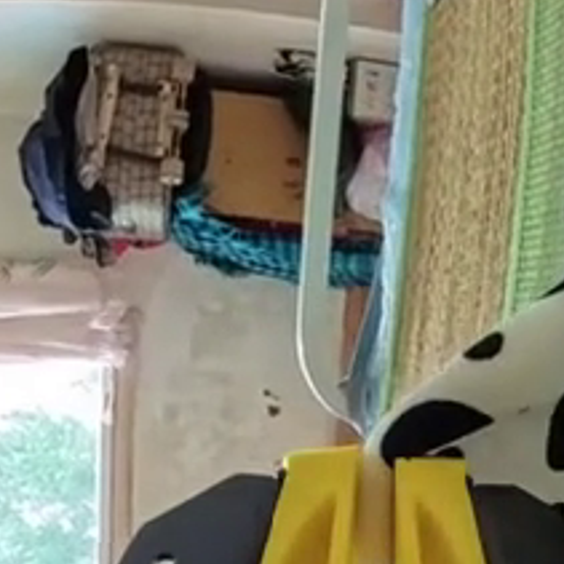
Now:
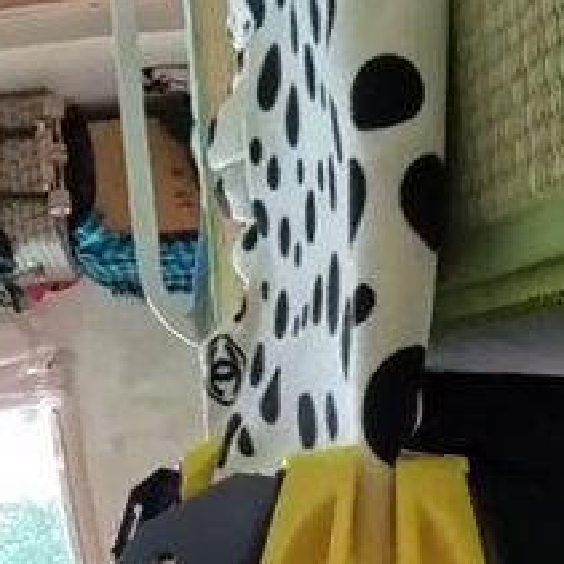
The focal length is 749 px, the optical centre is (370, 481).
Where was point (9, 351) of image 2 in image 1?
[79, 299]
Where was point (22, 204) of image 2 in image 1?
[131, 163]
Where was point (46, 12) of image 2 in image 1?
out of view
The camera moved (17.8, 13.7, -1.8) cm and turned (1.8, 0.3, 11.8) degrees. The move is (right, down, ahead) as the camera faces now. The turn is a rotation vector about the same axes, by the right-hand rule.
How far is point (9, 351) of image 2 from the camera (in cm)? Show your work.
Match in image 1: (79, 299)
Lens distortion: too large to triangulate
Depth by eye ≈ 268.8 cm
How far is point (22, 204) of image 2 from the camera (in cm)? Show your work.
Match in image 1: (131, 163)
Lens distortion: too large to triangulate
Depth by eye ≈ 197.9 cm
